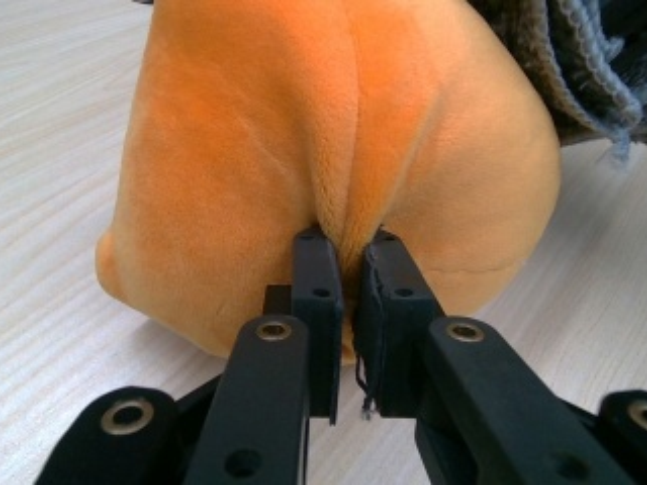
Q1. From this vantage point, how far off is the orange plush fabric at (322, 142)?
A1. 90 millimetres

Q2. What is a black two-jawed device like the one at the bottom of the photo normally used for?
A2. It is normally used for gripping and holding objects.

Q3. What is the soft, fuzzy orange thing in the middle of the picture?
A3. A plush item, perhaps a stuffed toy

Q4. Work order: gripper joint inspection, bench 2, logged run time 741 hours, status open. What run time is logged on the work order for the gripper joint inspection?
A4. The logged run time is 741 hours.

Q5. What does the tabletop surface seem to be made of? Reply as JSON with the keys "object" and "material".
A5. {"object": "tabletop surface", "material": "wood or wood-look laminate"}

